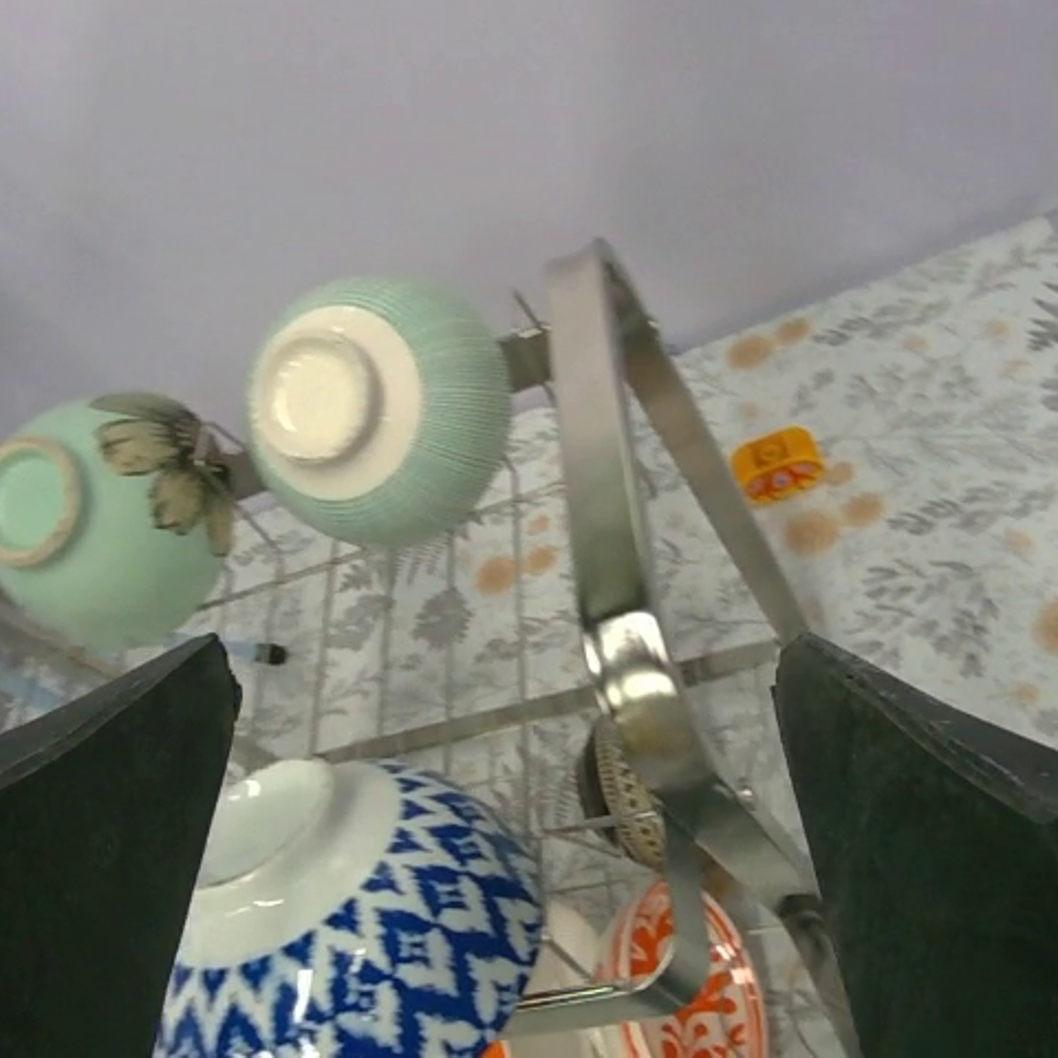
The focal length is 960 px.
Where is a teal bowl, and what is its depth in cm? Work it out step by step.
Location: (378, 402)
Edges: (379, 278), (379, 545)
Size in the image = 545 - 278 = 267 px
Physical size: about 9.9 cm
Distance = focal length * physical size / size in the image = 960 * 9.9 / 267 = 35.6 cm
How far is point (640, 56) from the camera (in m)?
0.660
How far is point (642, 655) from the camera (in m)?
0.226
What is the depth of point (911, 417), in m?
0.715
